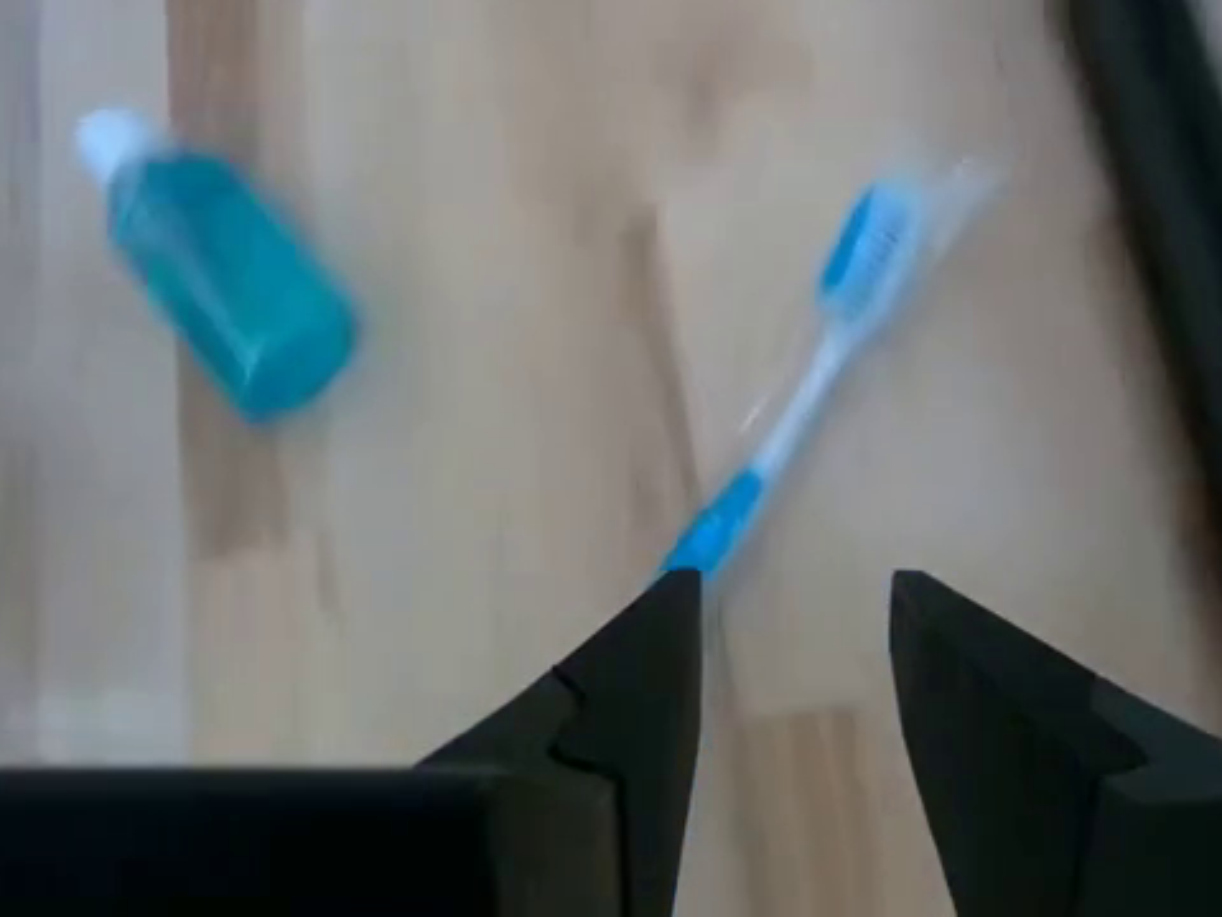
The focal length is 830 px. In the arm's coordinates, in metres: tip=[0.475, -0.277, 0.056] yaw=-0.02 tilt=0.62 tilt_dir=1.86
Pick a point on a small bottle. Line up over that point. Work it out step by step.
Small bottle: at (225, 268)
Going straight down, the gripper lands at: (831, 620)
Error right in the picture ≈ -0.140 m
Error up in the picture ≈ 0.080 m
Picture right, in the arm's axes = (cos(yaw), sin(yaw)) = (cos(-0.02), sin(-0.02)) = (1.000, -0.020)
Picture up, in the arm's axes = (-sin(yaw), cos(yaw)) = (0.020, 1.000)
Move = error right × picture right + error up × picture up = -0.140 × (1.000, -0.020) + 0.080 × (0.020, 1.000) = (-0.138, 0.083) m
New position = tip + move = (0.475, -0.277) + (-0.138, 0.083) = (0.337, -0.194) m
Length of the move = √((-0.138)² + 0.083²) = 0.161 m
Lined up before moving (within 0.02 m)? 0.161 ≥ 0.02, so no
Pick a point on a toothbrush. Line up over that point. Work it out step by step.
Toothbrush: at (793, 406)
Going straight down, the gripper lands at: (831, 620)
Error right in the picture ≈ -0.007 m
Error up in the picture ≈ 0.044 m
Picture right, in the arm's axes = (cos(yaw), sin(yaw)) = (cos(-0.02), sin(-0.02)) = (1.000, -0.020)
Picture up, in the arm's axes = (-sin(yaw), cos(yaw)) = (0.020, 1.000)
Move = error right × picture right + error up × picture up = -0.007 × (1.000, -0.020) + 0.044 × (0.020, 1.000) = (-0.006, 0.044) m
New position = tip + move = (0.475, -0.277) + (-0.006, 0.044) = (0.469, -0.233) m
Length of the move = √((-0.006)² + 0.044²) = 0.044 m
Lined up before moving (within 0.02 m)? 0.044 ≥ 0.02, so no
